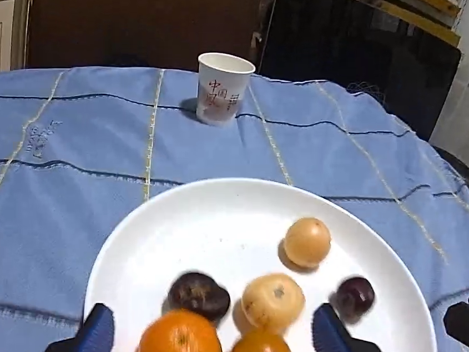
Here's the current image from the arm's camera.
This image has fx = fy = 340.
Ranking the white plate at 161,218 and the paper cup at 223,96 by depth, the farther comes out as the paper cup.
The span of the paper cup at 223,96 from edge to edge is 0.06 metres.
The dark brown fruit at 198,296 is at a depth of 0.21 metres.
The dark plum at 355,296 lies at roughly 0.24 metres from the camera.
